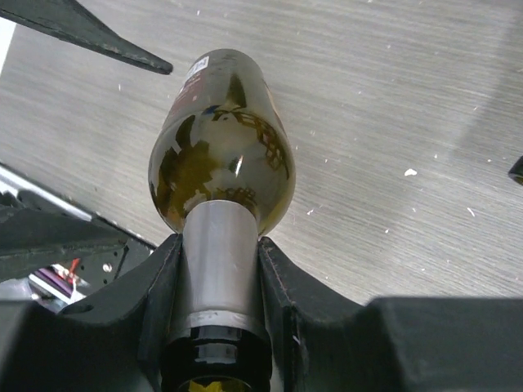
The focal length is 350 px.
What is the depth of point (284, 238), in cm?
39.4
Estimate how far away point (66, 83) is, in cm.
49.9
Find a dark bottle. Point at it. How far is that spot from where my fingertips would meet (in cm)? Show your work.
Where the fingertips would meet: pixel (218, 243), depth ≈ 14.9 cm
Dark bottle: pixel (221, 158), depth ≈ 14.9 cm
Forward = object depth - fingertip depth = 14.9 - 14.9 = 0.0 cm
Right of the fingertips ≈ 0.1 cm
Down from the fingertips ≈ -3.6 cm
Straight-line distance = √(forward² + right² + down²) = √(0.0² + 0.1² + (-3.6)²) = 3.6 cm
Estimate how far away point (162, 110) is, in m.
0.447
